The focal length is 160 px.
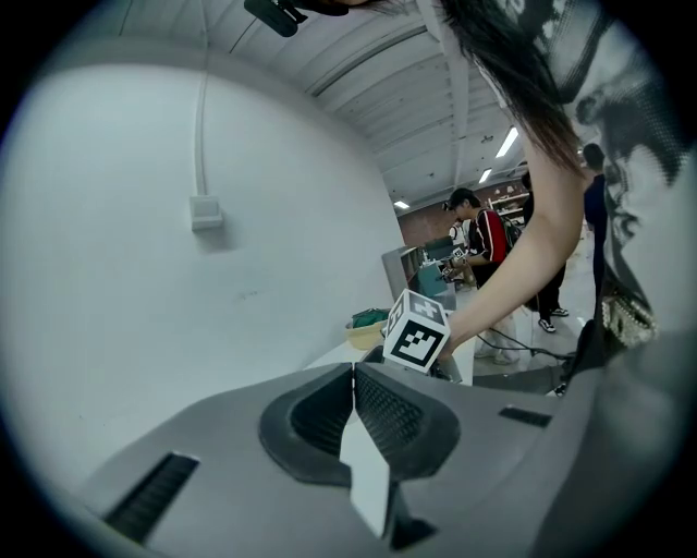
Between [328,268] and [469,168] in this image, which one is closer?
[328,268]

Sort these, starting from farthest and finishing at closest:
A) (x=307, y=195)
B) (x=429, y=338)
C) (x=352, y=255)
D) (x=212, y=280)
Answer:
(x=352, y=255)
(x=307, y=195)
(x=212, y=280)
(x=429, y=338)

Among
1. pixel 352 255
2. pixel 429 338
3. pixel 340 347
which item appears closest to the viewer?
pixel 429 338

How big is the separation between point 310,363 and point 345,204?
93.4 cm

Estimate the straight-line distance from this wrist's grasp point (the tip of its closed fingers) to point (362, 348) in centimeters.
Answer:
49.7

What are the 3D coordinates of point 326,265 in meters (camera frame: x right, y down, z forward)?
(-0.111, -0.067, 0.768)

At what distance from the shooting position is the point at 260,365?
17.29 inches

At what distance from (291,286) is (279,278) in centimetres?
5.5

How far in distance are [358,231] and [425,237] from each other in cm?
372.8

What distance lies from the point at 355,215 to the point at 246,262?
0.826 meters

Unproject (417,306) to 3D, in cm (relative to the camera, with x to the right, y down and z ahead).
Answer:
(8.7, 3.5, 20.1)

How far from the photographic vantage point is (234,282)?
0.431 m

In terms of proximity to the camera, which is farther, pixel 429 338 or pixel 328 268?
pixel 328 268

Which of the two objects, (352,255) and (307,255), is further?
(352,255)

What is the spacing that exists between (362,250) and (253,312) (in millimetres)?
777

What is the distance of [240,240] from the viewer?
0.463 meters

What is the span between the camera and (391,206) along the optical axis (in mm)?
1877

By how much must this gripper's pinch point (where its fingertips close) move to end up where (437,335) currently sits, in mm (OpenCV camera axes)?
(96, 13, 68)

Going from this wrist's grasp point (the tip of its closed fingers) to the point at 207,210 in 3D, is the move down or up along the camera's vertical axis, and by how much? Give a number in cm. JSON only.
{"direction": "up", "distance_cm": 24.4}

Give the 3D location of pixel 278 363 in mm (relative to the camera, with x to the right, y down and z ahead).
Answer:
(-237, 279, 487)

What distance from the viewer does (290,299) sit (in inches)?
22.81

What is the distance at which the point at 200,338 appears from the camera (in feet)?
1.071

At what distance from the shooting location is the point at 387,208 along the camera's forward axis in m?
1.713

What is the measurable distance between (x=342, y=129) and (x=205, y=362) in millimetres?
1972

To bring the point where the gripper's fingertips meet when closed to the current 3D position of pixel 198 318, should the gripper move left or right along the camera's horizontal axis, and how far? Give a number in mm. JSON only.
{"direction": "left", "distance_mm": 401}

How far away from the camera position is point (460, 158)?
93.64 inches

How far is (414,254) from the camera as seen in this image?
165.2cm
